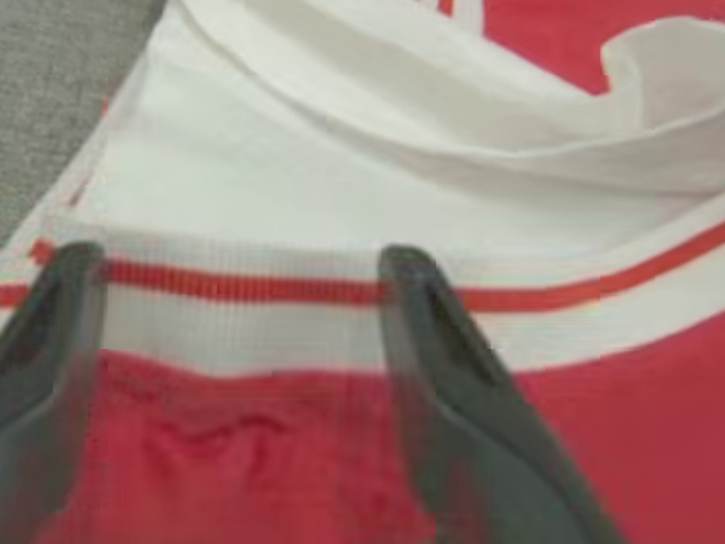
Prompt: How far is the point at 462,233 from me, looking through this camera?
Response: ~5.9 inches

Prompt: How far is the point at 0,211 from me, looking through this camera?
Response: ~5.4 inches

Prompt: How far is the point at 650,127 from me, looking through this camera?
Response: ~6.3 inches

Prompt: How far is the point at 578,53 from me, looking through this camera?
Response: ~7.3 inches

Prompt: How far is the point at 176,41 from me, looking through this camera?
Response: ~5.9 inches

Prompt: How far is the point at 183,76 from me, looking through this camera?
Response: ~5.8 inches

